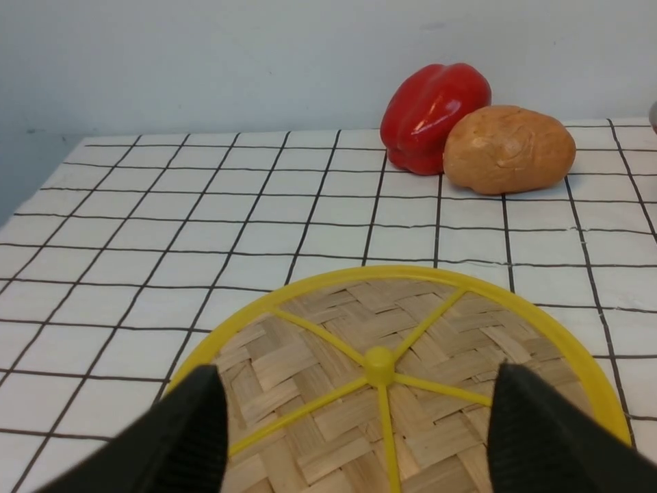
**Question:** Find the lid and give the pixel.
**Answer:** (x=424, y=322)

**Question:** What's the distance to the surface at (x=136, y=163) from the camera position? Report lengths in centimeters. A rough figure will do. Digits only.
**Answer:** 55

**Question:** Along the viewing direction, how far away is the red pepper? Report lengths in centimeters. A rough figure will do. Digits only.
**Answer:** 46

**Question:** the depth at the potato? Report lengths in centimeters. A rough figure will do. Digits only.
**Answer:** 42

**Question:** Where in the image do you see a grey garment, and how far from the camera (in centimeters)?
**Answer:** Grey garment not found

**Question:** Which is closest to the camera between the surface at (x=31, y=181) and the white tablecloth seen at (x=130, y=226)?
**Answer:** white tablecloth seen at (x=130, y=226)

